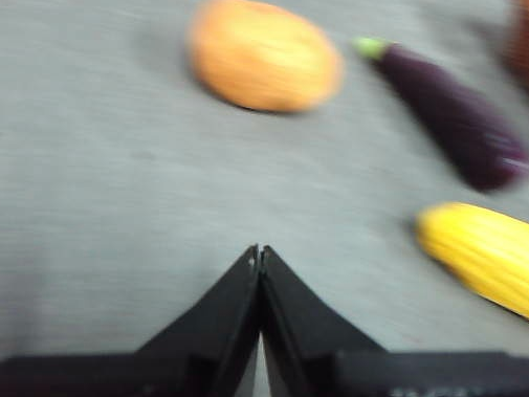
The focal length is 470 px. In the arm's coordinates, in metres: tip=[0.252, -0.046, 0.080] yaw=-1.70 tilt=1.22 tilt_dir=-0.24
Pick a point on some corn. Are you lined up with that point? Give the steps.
Corn: pixel (525, 269)
Going straight down, the gripper lands at: (202, 376)
Offset right in the picture ≈ 0.145 m
Offset up in the picture ≈ 0.057 m
Picture right, in the arm's axes = (cos(yaw), sin(yaw)) = (cos(-1.70), sin(-1.70)) = (-0.129, -0.992)
Picture up, in the arm's axes = (-sin(yaw), cos(yaw)) = (0.992, -0.129)
Move = offset right × picture right + offset up × picture up = 0.145 × (-0.129, -0.992) + 0.057 × (0.992, -0.129) = (0.038, -0.151) m
Target = tip + move = (0.252, -0.046) + (0.038, -0.151) = (0.290, -0.197) m
Length of the move = √(0.038² + (-0.151)²) = 0.156 m
Lined up (within 0.02 m)? 0.156 ≥ 0.02, so no
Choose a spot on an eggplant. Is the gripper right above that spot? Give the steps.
Eggplant: pixel (471, 131)
Going straight down, the gripper lands at: (202, 376)
Offset right in the picture ≈ 0.154 m
Offset up in the picture ≈ 0.164 m
Picture right, in the arm's axes = (cos(yaw), sin(yaw)) = (cos(-1.70), sin(-1.70)) = (-0.129, -0.992)
Picture up, in the arm's axes = (-sin(yaw), cos(yaw)) = (0.992, -0.129)
Move = offset right × picture right + offset up × picture up = 0.154 × (-0.129, -0.992) + 0.164 × (0.992, -0.129) = (0.143, -0.174) m
Target = tip + move = (0.252, -0.046) + (0.143, -0.174) = (0.395, -0.220) m
Length of the move = √(0.143² + (-0.174)²) = 0.225 m
Lined up (within 0.02 m)? 0.225 ≥ 0.02, so no
